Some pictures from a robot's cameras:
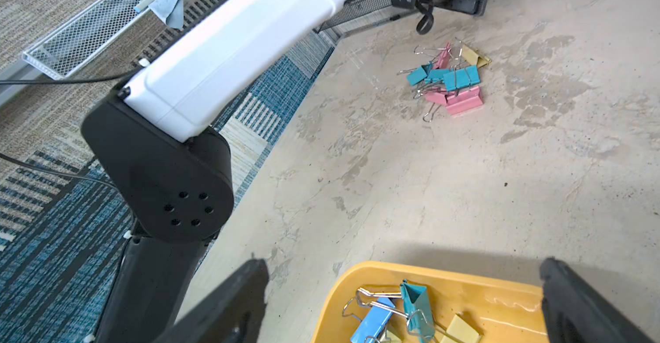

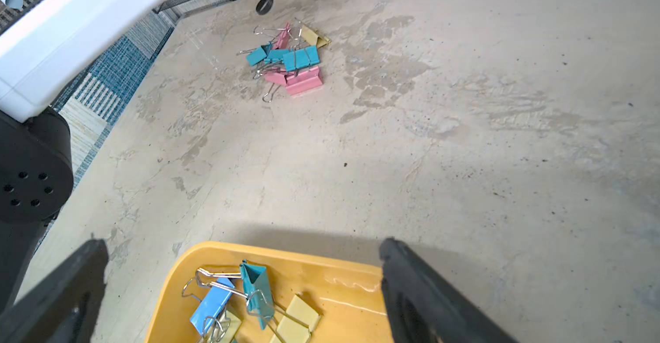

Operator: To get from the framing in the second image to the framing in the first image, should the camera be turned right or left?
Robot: Left.
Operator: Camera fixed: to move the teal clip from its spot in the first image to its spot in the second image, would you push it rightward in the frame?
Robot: No.
